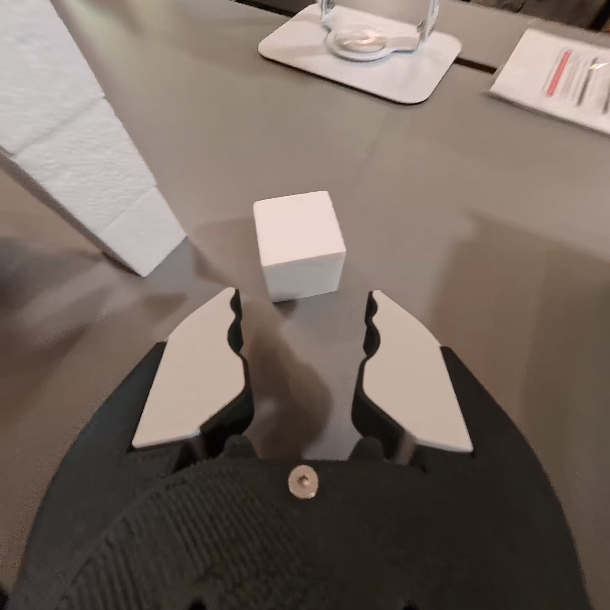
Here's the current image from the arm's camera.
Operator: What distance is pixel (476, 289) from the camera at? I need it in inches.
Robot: roughly 7.6 inches
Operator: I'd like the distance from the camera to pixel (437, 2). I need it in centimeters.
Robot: roughly 27.5 centimeters
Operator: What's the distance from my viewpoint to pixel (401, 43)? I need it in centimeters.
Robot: roughly 32.0 centimeters
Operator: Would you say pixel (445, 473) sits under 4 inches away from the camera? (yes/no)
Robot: yes
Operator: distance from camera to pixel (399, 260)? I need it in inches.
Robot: roughly 8.0 inches
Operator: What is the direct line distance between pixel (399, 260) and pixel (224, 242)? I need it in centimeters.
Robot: roughly 14.1 centimeters
